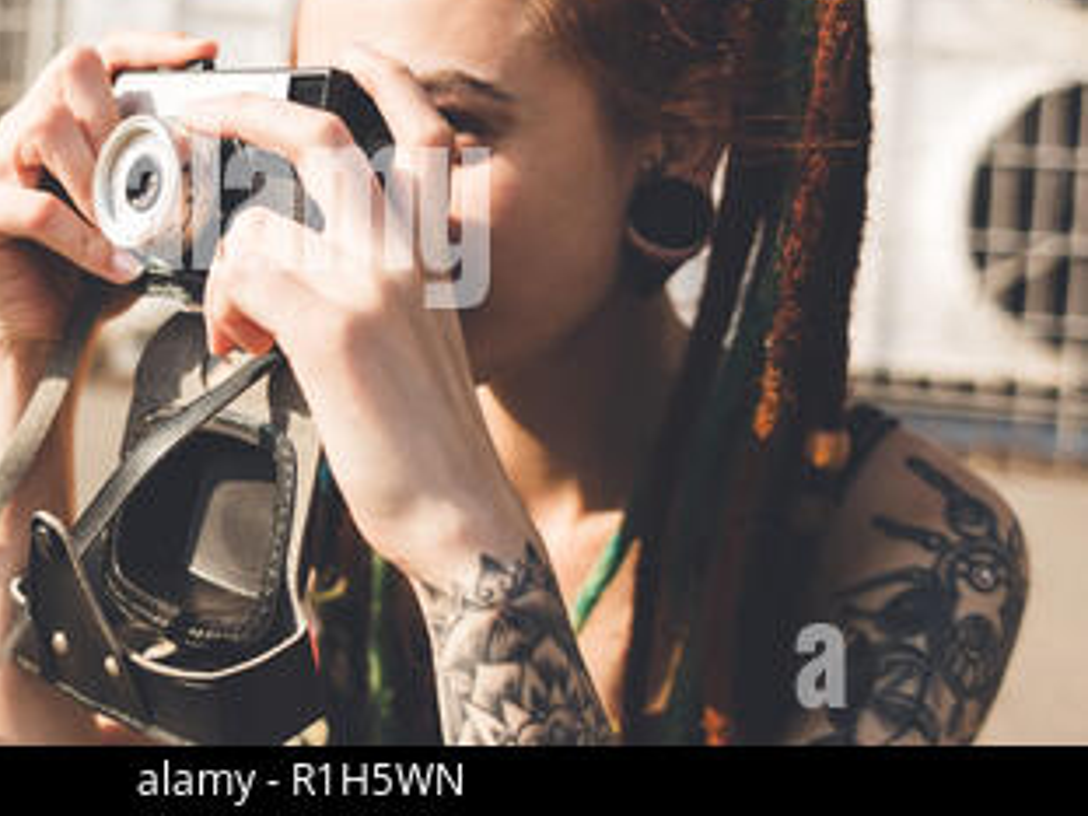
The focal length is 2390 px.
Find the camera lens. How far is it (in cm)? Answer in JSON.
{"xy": [145, 187], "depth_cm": 82.9}
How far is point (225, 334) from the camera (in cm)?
78.1
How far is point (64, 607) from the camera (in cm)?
82.2
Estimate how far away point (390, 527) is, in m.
0.75
